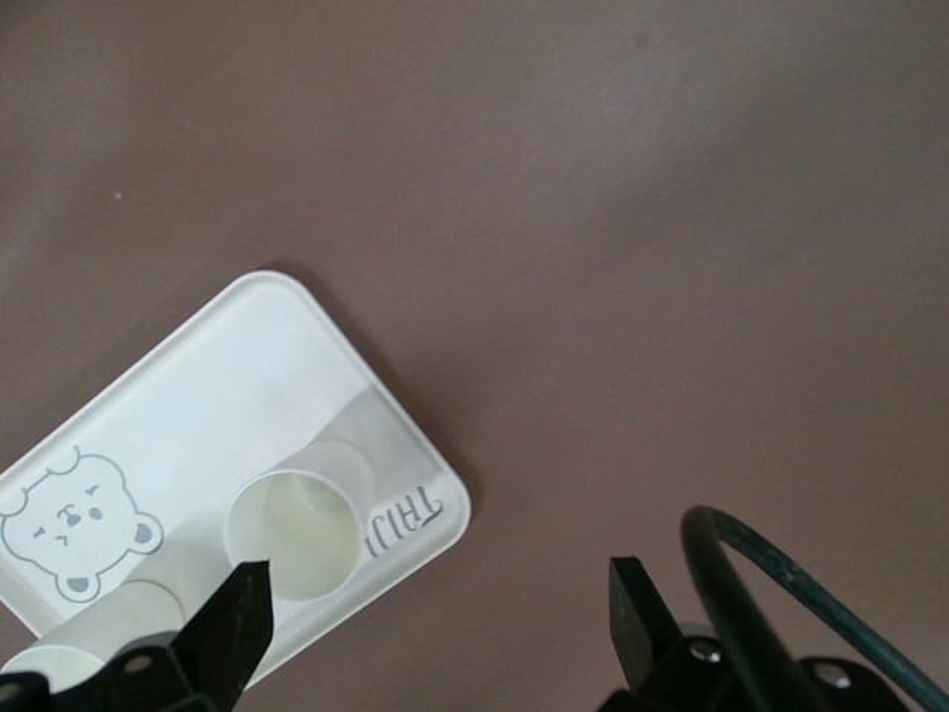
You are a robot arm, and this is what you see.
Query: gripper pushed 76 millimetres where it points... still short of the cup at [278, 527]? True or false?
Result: True.
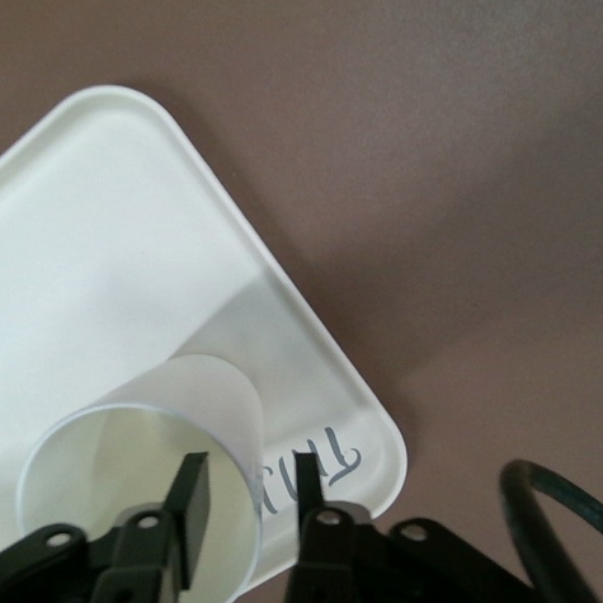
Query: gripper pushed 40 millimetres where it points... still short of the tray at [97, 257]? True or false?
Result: True.
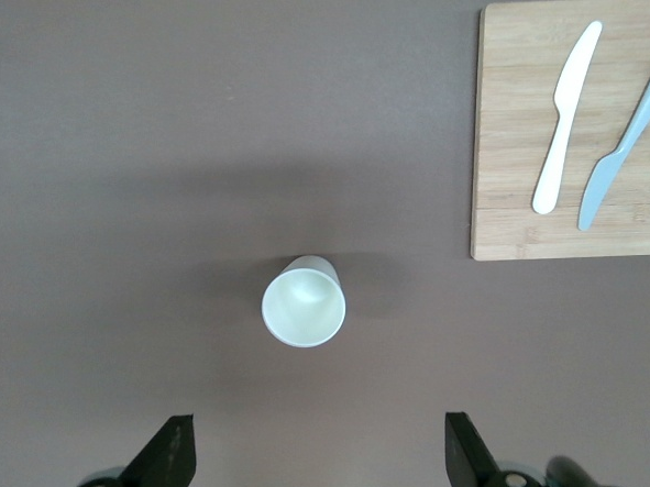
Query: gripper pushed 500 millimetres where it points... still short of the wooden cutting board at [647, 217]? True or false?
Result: False.
